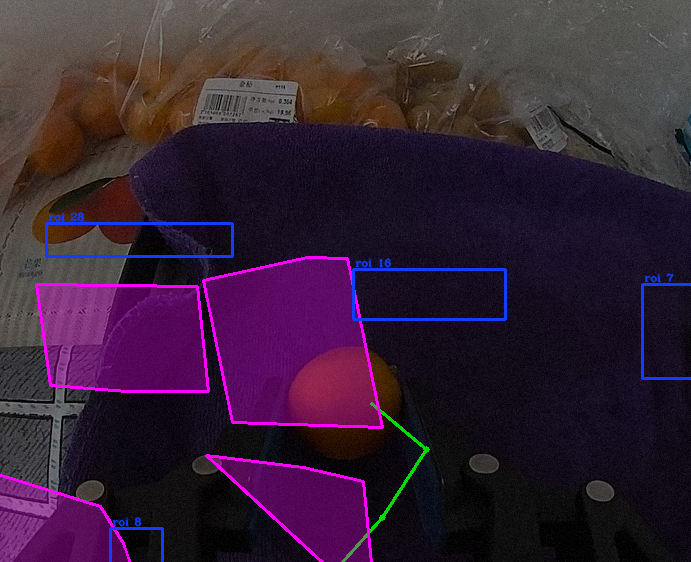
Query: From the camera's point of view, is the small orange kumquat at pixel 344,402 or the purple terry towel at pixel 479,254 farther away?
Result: The purple terry towel
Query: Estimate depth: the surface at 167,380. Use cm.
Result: 12.2 centimetres
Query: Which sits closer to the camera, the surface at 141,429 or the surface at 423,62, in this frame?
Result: The surface at 141,429
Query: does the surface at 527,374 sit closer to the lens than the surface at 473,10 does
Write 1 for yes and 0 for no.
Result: 1
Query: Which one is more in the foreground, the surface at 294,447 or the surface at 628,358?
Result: The surface at 294,447
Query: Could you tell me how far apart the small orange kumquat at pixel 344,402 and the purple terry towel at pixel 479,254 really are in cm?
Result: 10.4 centimetres
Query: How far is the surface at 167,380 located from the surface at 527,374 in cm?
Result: 13.3 centimetres
